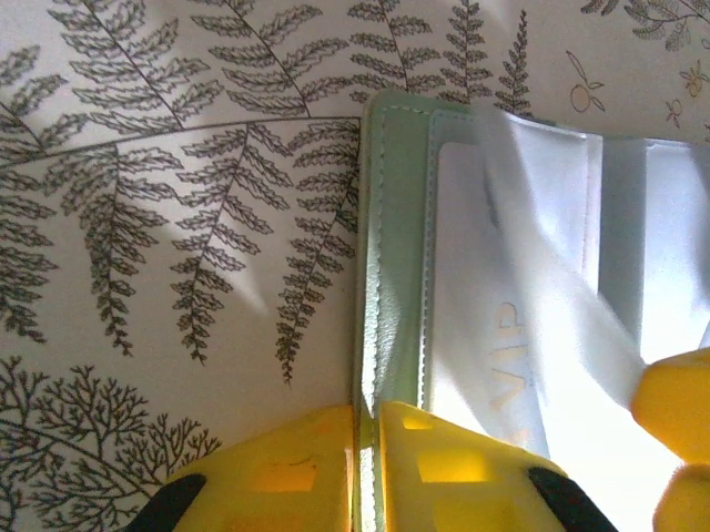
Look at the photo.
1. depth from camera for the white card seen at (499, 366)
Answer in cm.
10.8 cm from the camera.
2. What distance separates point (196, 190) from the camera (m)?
About 0.079 m.
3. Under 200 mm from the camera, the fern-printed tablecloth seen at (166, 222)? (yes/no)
Yes
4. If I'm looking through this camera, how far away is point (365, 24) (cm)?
Depth: 9.3 cm.
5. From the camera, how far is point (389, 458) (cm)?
It's about 6.8 cm away.
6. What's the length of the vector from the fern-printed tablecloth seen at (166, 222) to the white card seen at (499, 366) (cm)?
About 8.3 cm, straight-line.
